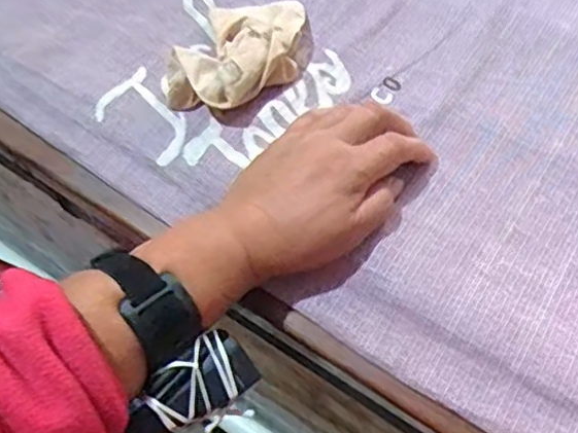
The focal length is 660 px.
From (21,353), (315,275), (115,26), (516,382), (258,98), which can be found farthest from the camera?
(115,26)

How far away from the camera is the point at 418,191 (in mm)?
444

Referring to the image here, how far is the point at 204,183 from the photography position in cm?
45.8

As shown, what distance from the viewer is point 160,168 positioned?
1.544ft

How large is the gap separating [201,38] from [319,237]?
22.8 centimetres

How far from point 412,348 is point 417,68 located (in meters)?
0.228

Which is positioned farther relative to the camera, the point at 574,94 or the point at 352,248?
the point at 574,94

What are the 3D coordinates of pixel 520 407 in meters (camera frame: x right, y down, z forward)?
(0.131, 0.109, 0.368)

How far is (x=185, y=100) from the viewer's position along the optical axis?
0.481 metres

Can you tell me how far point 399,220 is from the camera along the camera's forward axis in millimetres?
427

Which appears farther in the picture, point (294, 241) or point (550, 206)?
point (550, 206)

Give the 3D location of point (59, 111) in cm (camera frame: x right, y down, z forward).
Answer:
(-16.6, -7.7, 49.5)

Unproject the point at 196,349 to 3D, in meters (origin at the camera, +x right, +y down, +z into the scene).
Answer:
(-0.050, 0.073, 0.370)

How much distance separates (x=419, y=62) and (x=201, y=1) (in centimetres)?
18.8

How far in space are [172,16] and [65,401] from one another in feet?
1.099

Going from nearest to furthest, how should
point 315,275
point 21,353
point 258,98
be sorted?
point 21,353, point 315,275, point 258,98

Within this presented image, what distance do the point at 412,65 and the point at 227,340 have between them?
0.264 meters

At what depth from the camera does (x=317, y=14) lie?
1.778 feet

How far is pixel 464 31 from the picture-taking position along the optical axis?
527mm

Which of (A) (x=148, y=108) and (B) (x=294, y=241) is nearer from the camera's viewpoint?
(B) (x=294, y=241)

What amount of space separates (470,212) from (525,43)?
0.174 meters

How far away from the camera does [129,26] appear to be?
534 millimetres

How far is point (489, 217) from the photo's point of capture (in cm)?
43.1
